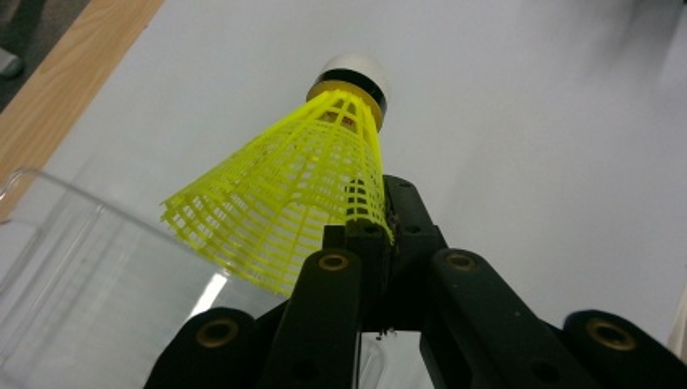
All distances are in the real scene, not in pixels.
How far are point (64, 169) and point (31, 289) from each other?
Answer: 0.099 meters.
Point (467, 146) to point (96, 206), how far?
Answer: 0.310 meters.
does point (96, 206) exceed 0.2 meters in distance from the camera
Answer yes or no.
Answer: Yes.
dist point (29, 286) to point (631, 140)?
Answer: 0.495 meters.
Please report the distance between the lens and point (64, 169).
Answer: 0.299 meters.
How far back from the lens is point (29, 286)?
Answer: 0.275 meters.
